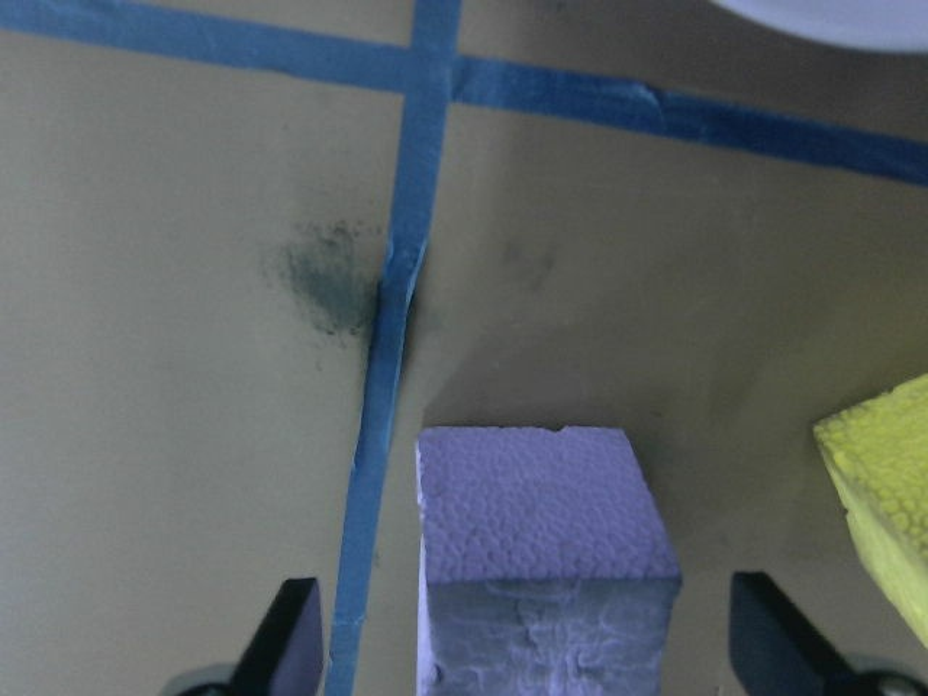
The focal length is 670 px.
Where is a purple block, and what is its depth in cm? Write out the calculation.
Location: (544, 557)
Endpoints: (421, 561), (676, 561)
Size in the image = 676 − 421 = 255 px
Physical size ≈ 5.6 cm
Depth = focal length × physical size ÷ size in the image = 670 × 5.6 ÷ 255 = 14.7 cm
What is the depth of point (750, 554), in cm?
21.7
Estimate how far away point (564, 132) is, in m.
0.157
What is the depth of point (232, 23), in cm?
14.4
